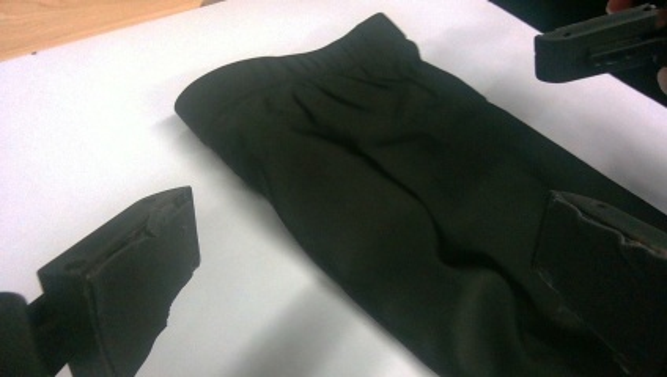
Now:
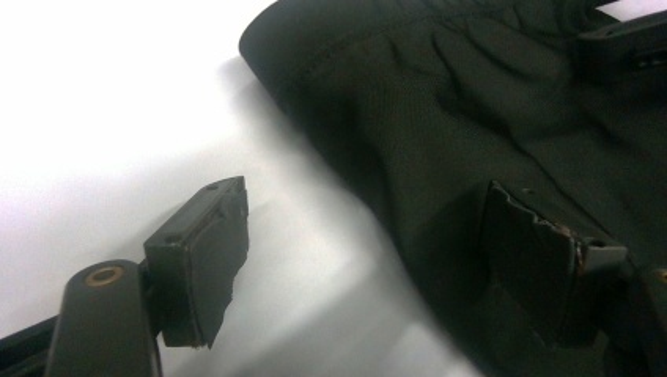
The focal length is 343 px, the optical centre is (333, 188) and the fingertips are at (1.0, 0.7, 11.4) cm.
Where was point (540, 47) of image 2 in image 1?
[381, 90]
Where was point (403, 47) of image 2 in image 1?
[273, 100]
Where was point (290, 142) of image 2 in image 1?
[213, 164]
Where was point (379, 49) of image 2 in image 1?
[258, 102]
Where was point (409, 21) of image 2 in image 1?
[278, 84]
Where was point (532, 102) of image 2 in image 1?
[378, 124]
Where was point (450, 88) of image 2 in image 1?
[308, 121]
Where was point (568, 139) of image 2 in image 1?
[402, 145]
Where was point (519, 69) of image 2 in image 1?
[364, 106]
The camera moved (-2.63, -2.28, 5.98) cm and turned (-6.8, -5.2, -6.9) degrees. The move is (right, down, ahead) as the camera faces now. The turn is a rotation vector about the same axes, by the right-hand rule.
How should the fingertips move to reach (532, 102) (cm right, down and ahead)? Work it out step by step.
Same point in image 1: (378, 124)
Lens distortion: small
Corrected for the turn = (378, 124) rotated by (6.8, 5.2, 6.9) degrees = (422, 87)
Parallax in x = 422 − 532 = -110 px
Pixels from centre = 422 − 333 = 89 px
Depth = (focal length × move right − pixels from centre × move ahead) / parallax = (343 × (-2.63) − 89 × 5.98) / (-110) = (-902.09 − 532.22) / (-110) = -1434.31 / (-110) = 13.0 cm
Right of the camera = (x − centre x) × depth / focal length = (532 − 333) × 13.0 / 343 = 7.5 cm
Down from the camera = (y − centre y) × depth / focal length = (102 − 188) × 13.0 / 343 = -3.3 cm
From the fingertips = (right, down, depth) − fingertips = (7.5, -3.3, 13.0) − (1.0, 0.7, 11.4) = (6.5, -4.0, 1.6) cm
Would the fingertips close on that exact spot? no
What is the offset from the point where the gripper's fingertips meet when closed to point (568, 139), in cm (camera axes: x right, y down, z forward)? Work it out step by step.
Same point in image 1: (402, 145)
Lens distortion: small
Corrected for the turn = (402, 145) rotated by (6.8, 5.2, 6.9) degrees = (444, 112)
Parallax in x = 444 − 568 = -124 px
Pixels from centre = 444 − 333 = 111 px
Depth = (focal length × move right − pixels from centre × move ahead) / parallax = (343 × (-2.63) − 111 × 5.98) / (-124) = (-902.09 − 663.78) / (-124) = -1565.87 / (-124) = 12.6 cm
Right of the camera = (x − centre x) × depth / focal length = (568 − 333) × 12.6 / 343 = 8.6 cm
Down from the camera = (y − centre y) × depth / focal length = (139 − 188) × 12.6 / 343 = -1.8 cm
From the fingertips = (right, down, depth) − fingertips = (8.6, -1.8, 12.6) − (1.0, 0.7, 11.4) = (7.6, -2.5, 1.2) cm
Would the fingertips close on that exact spot? no
